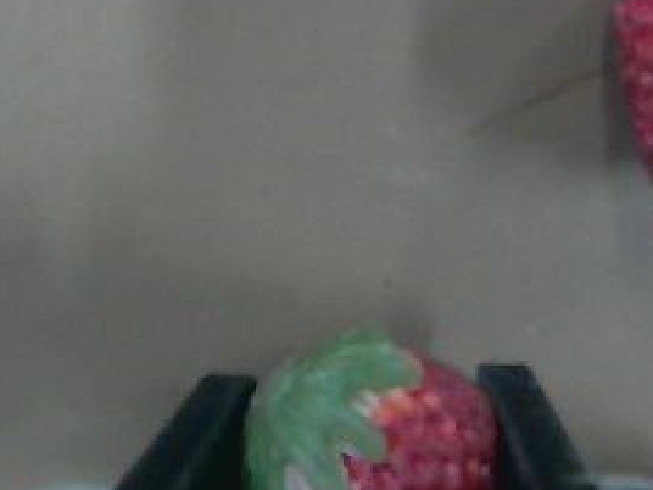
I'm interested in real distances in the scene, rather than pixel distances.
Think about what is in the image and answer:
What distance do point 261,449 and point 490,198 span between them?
0.043m

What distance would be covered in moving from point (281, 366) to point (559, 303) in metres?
0.040

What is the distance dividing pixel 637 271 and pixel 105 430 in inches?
2.94

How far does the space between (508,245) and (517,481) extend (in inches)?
1.32

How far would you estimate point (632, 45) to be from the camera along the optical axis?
0.135 metres

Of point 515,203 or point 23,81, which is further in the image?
point 515,203

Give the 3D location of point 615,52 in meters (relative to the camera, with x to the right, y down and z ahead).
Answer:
(0.036, -0.024, 0.143)

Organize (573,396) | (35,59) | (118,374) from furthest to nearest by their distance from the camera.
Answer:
(573,396)
(118,374)
(35,59)

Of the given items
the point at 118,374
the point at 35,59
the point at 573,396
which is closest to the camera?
the point at 35,59

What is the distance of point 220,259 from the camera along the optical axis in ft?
0.459

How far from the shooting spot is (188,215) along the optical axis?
0.136 metres

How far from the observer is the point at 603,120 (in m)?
0.147

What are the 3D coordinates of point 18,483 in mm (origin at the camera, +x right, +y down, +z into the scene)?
(-39, 30, 146)

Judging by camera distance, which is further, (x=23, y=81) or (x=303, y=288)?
(x=303, y=288)

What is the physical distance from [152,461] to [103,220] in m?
0.028

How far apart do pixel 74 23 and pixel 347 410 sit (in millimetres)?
53

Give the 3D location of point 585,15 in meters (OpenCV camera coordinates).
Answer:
(0.032, -0.028, 0.140)

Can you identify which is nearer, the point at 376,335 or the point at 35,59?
the point at 35,59

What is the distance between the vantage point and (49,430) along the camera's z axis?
14.4 cm

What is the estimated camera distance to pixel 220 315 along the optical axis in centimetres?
14.4

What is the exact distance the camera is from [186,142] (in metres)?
0.132

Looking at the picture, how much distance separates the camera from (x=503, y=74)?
0.140m

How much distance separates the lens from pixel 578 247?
155 mm
